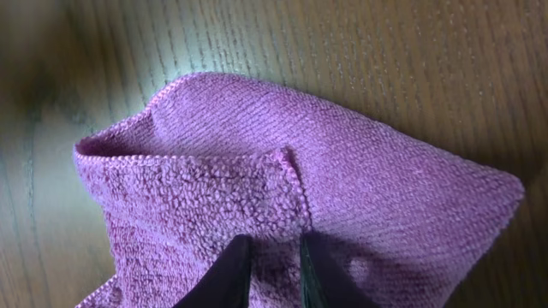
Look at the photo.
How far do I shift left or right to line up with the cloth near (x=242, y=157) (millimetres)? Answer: Something like 10 mm left.
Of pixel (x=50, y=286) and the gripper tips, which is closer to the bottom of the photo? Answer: Pixel (x=50, y=286) is nearer the bottom of the photo than the gripper tips.
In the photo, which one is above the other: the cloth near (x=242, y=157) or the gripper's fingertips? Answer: The cloth near (x=242, y=157) appears above the gripper's fingertips in the photo.
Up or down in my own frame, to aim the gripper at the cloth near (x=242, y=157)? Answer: Shift up.
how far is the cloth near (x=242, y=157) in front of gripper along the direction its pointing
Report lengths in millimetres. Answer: The cloth near (x=242, y=157): 17 mm.
